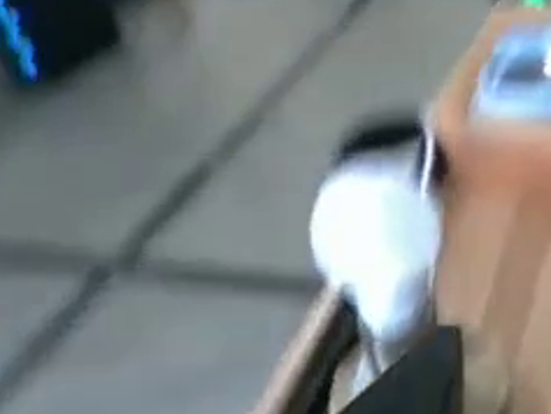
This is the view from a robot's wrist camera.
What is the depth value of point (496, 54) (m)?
0.61 metres.
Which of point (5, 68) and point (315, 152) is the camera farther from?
Point (5, 68).
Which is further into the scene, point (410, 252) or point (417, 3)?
Point (417, 3).
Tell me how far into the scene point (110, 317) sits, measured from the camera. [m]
2.03 metres.
